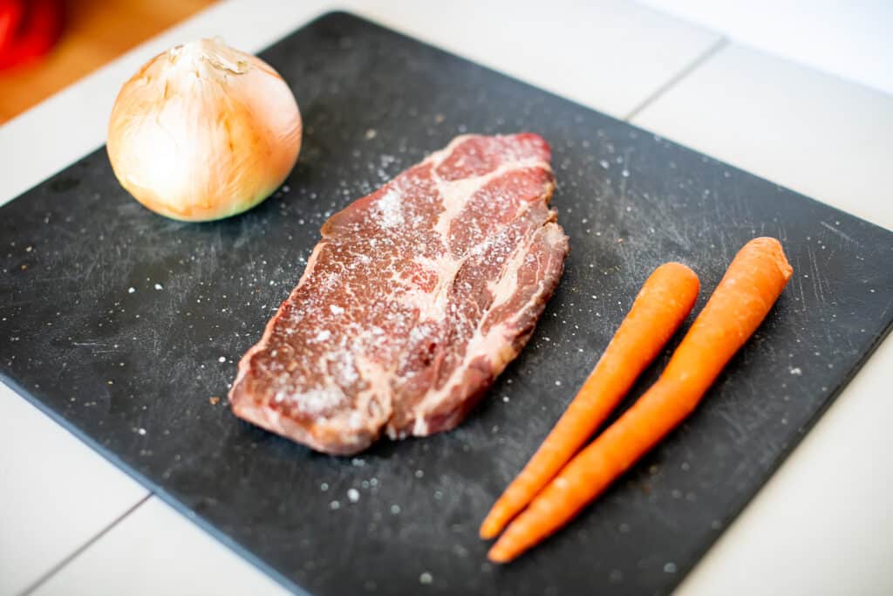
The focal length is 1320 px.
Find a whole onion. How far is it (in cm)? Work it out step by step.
Pixel: (203, 133)
Edges: (109, 154), (296, 109)
Span in the image = √((296 - 109)² + (154 - 109)²) = 192 px
Actual span ≈ 8.9 cm
Distance = focal length × actual span / span in the image = 1320 × 8.9 / 192 = 61.2 cm
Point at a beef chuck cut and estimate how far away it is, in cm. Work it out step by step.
Pixel: (412, 300)
Edges: (275, 432), (548, 163)
Span in the image = √((548 - 275)² + (432 - 163)²) = 383 px
Actual span ≈ 16.8 cm
Distance = focal length × actual span / span in the image = 1320 × 16.8 / 383 = 57.9 cm
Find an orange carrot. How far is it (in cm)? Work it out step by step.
Pixel: (663, 396)
Edges: (502, 562), (783, 254)
Span in the image = √((783 - 502)² + (562 - 254)²) = 417 px
Actual span ≈ 17.2 cm
Distance = focal length × actual span / span in the image = 1320 × 17.2 / 417 = 54.4 cm
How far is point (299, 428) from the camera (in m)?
0.534
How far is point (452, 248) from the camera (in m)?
0.602
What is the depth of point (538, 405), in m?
0.558
